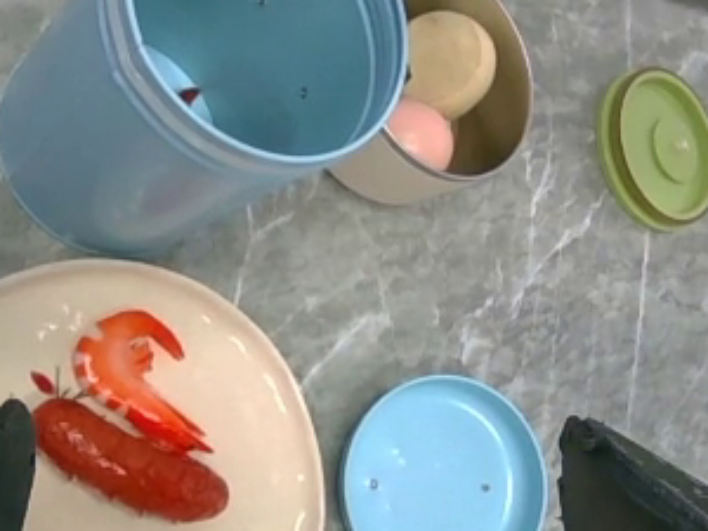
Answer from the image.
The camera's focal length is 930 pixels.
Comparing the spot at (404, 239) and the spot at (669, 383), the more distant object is the spot at (669, 383).
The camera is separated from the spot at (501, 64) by 50.7 centimeters.
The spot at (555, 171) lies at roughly 59.7 centimeters from the camera.
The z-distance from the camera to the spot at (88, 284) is 40.0 centimeters.
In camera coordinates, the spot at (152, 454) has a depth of 37.8 centimeters.
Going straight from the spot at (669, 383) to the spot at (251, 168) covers 42.3 centimeters.
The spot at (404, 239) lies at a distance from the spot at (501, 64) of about 10.7 centimeters.
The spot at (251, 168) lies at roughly 30.0 centimeters from the camera.
